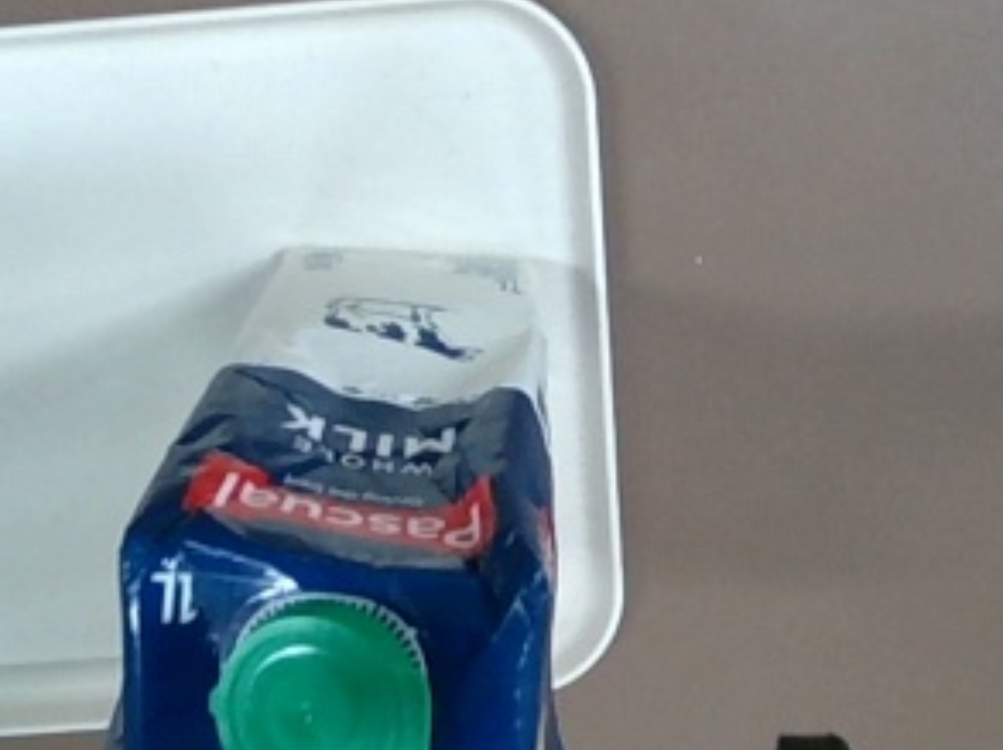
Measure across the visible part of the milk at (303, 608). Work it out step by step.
Real size ~ 7.0 cm
Endpoints: (122, 597), (549, 623)
Size in the image = sqrt((549 - 122)**2 + (623 - 597)**2) = 428 px
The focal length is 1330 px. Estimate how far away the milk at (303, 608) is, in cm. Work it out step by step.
Distance from the camera = focal length * real size / size in the image = 1330 * 7.0 / 428 = 21.8 cm
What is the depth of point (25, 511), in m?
0.415
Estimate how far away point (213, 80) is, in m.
0.386
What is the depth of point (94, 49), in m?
0.385
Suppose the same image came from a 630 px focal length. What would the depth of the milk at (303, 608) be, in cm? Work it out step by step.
Distance from the camera = focal length * real size / size in the image = 630 * 7.0 / 428 = 10.3 cm
